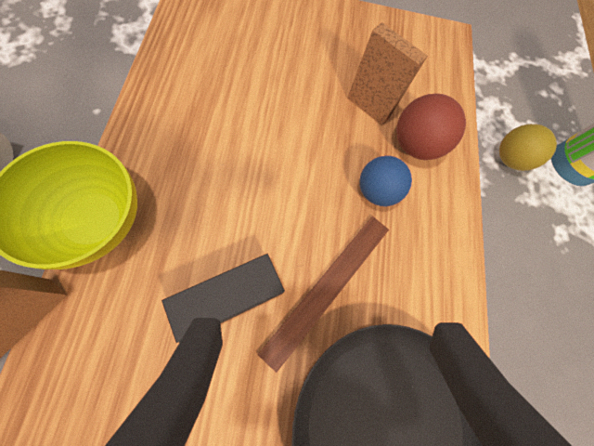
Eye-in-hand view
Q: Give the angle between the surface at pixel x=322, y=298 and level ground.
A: 0 deg
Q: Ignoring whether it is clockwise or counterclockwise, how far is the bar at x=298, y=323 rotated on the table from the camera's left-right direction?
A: 49 deg
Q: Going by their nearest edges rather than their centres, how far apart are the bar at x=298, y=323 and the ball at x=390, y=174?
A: 1.0 cm
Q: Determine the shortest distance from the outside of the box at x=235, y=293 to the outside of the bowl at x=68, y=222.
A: 5.0 cm
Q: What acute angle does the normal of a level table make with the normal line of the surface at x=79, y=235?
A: 0 deg
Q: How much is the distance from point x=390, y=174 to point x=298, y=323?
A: 13.6 cm
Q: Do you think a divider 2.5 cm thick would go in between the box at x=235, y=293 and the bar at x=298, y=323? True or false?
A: false
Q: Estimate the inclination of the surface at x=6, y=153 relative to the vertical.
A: 0 deg
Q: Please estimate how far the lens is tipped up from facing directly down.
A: 19 deg
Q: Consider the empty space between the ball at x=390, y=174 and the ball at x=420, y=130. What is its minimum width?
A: 1.8 cm
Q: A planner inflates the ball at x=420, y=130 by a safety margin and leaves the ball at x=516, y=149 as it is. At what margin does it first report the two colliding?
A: 5.0 cm
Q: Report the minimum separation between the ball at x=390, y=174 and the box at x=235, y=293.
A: 9.6 cm
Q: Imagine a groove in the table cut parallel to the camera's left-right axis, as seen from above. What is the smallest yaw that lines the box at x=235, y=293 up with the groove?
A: 26 deg
